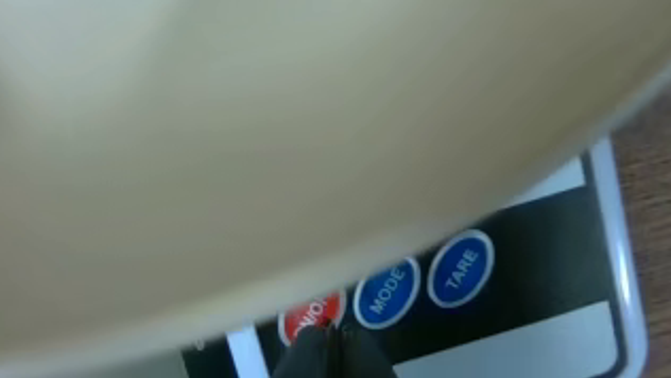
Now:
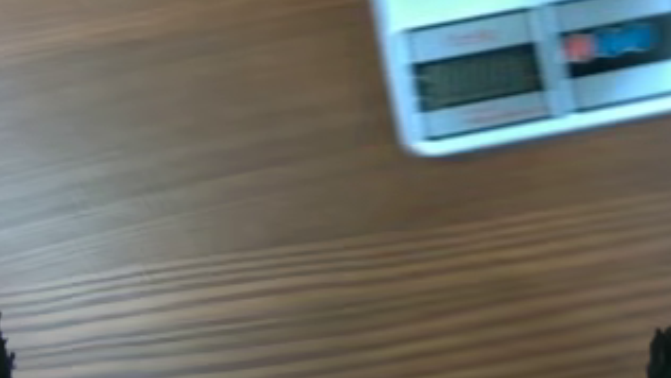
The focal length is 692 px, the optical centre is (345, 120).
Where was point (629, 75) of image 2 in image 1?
[455, 362]
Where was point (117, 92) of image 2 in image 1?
out of view
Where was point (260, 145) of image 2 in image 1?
out of view
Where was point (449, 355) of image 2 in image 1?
out of view
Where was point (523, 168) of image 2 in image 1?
out of view
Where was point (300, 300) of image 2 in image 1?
out of view
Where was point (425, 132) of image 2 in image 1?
out of view
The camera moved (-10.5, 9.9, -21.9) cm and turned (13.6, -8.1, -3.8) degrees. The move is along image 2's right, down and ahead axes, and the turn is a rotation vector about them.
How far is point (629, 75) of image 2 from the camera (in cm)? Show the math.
Same point in image 1: (455, 362)
Lens distortion: small
Corrected for the turn = (455, 362) rotated by (-13.6, 8.1, 3.8) degrees = (555, 592)
Disparity in y = 592 - 75 = 517 px
Pixels from centre = 592 - 120 = 472 px
Depth = (focal length × move down - pixels from centre × move ahead) / disparity = (692 × 9.9 - 472 × (-21.9)) / 517 = (6850.8 - (-10336.8)) / 517 = 17187.6 / 517 = 33.2 cm
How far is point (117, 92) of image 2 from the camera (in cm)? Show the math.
Same point in image 1: out of view, so can't triangulate
Depth by eye ≈ 35.8 cm
